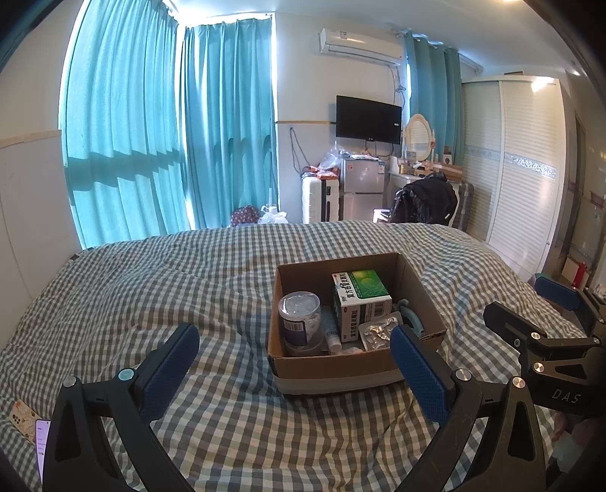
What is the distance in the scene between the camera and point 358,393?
0.284 m

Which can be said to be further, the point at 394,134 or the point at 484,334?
the point at 394,134

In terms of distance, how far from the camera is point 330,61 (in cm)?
166.4

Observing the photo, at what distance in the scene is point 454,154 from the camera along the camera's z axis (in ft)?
7.061

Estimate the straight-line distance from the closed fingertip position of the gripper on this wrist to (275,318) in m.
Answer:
0.185

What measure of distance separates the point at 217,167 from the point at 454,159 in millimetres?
2768

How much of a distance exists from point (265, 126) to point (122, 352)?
2305mm

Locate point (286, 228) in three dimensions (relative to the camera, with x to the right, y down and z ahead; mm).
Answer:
(-24, -94, 696)

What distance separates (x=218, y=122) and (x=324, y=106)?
41.33 inches

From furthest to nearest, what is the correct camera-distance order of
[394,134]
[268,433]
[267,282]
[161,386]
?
1. [394,134]
2. [267,282]
3. [268,433]
4. [161,386]

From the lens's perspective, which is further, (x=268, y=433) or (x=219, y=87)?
(x=219, y=87)

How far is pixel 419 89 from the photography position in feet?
5.855

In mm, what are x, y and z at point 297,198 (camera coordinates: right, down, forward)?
(38, -620, 2309)

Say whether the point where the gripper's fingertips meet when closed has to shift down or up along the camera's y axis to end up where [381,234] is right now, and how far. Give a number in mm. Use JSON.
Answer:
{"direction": "up", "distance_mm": 111}

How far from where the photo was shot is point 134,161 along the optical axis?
1.075 metres

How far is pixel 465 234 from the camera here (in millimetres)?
715

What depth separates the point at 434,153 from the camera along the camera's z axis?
210.9cm

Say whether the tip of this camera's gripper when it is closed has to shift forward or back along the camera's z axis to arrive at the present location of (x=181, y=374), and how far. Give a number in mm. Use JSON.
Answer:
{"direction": "back", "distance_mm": 47}

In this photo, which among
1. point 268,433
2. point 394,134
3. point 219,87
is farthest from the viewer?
point 394,134

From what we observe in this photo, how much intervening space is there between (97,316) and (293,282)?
0.425 meters

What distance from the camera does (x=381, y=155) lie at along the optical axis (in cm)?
216.1

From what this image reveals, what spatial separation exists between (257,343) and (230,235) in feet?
1.267

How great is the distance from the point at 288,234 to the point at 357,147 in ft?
6.208

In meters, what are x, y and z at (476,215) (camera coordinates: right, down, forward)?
(2.175, -0.528, 2.118)

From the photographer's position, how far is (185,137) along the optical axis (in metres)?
1.875

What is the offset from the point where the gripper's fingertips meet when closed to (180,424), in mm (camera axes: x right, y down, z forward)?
(-115, 133, 41)

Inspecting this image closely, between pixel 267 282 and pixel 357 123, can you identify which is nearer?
pixel 267 282
